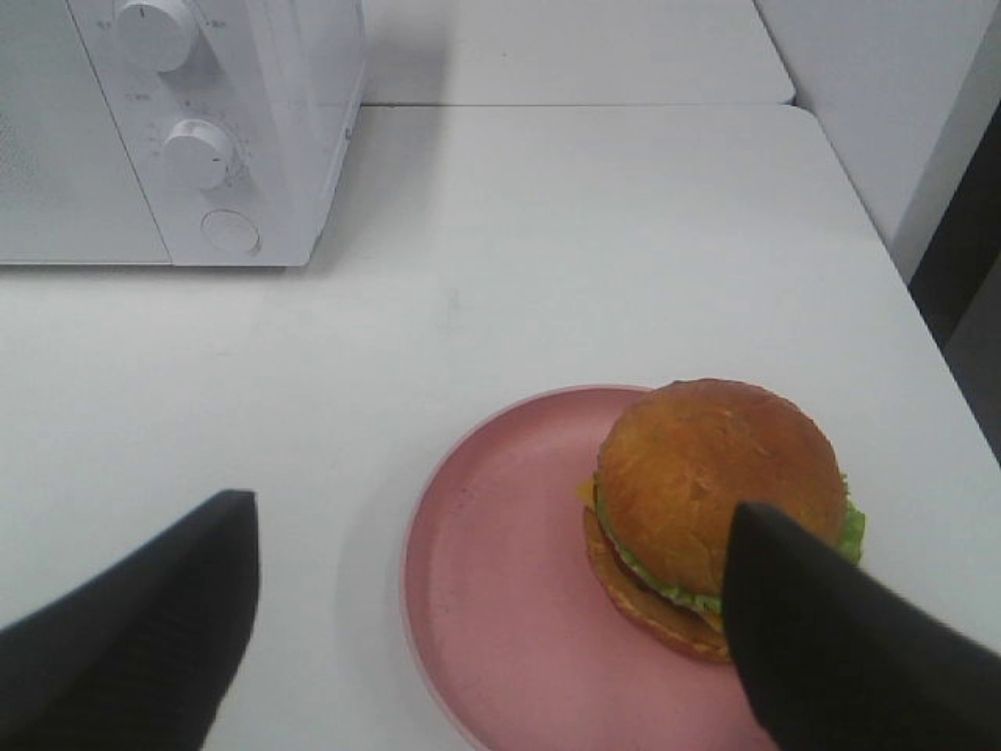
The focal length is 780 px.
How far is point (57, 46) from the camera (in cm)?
42.4
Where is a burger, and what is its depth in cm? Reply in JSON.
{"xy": [712, 477], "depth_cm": 30.1}
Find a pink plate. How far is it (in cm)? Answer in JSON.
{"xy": [501, 581], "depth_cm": 37.2}
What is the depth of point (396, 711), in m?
0.34
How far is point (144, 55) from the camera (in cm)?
40.8
